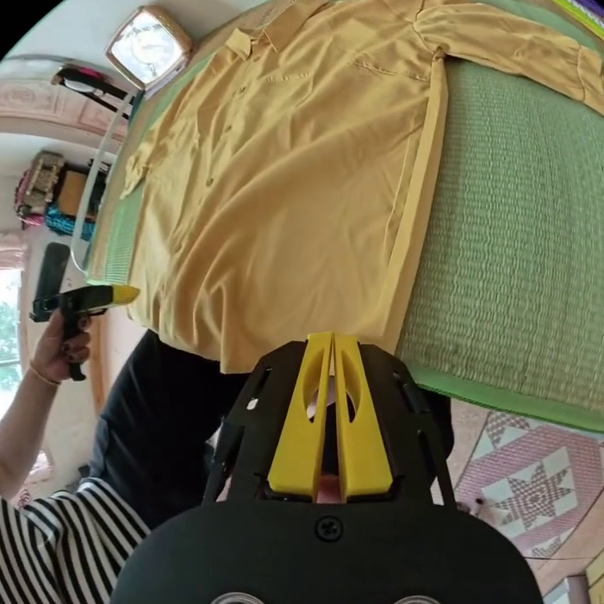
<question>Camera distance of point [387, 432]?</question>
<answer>About 64mm</answer>
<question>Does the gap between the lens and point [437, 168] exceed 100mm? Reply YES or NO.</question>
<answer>YES</answer>
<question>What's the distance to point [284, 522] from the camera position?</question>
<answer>About 38mm</answer>
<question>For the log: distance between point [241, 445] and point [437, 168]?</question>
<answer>About 220mm</answer>
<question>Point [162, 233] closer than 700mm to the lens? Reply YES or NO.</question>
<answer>YES</answer>
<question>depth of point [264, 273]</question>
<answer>About 231mm</answer>
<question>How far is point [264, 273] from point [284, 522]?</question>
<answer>About 209mm</answer>
